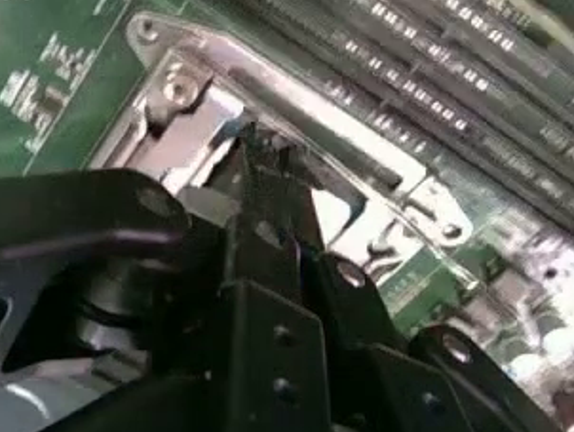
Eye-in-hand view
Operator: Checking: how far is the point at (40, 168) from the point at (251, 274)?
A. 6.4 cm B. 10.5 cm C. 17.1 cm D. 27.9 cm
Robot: B
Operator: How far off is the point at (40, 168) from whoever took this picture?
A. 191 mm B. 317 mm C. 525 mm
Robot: A
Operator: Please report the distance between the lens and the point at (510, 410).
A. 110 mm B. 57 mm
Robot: A
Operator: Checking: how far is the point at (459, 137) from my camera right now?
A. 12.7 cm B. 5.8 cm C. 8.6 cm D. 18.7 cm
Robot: D
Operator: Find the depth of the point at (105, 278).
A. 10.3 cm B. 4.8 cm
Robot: A
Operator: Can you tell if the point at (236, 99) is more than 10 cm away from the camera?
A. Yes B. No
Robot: A
